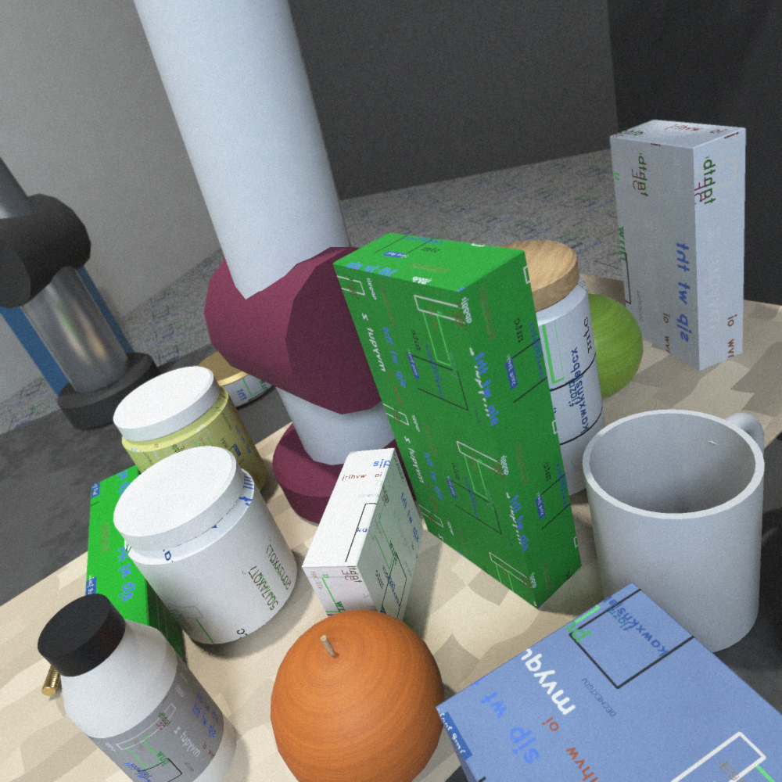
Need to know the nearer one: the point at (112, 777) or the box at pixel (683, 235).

the point at (112, 777)

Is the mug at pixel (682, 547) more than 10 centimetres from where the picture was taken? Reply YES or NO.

YES

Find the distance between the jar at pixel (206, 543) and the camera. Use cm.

31.8 centimetres

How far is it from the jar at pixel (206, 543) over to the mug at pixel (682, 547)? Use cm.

22.7 centimetres

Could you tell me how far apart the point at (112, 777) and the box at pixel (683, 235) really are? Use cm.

45.7 centimetres

